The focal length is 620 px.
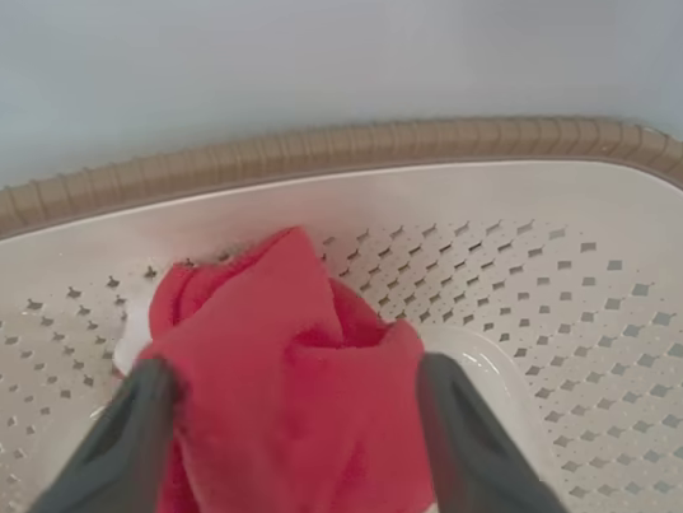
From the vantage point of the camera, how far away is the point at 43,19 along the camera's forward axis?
0.164m

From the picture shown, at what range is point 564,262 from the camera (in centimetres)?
23.7

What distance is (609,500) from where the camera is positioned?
0.778ft

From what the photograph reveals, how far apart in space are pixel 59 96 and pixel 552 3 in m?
0.150

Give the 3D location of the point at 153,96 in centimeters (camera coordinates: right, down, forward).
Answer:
(-6.0, -5.0, 20.0)

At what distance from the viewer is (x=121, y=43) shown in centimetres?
17.8

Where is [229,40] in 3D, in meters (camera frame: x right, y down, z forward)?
(-0.032, -0.061, 0.183)

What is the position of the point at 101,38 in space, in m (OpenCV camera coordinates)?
(-0.067, -0.060, 0.175)

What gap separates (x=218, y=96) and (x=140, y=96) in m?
0.025

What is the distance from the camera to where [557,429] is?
0.849 feet

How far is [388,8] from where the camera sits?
18.3cm

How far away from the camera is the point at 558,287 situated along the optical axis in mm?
243

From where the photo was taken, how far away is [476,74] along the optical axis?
218mm

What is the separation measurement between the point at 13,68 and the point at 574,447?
0.241m

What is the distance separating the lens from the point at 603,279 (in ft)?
0.755
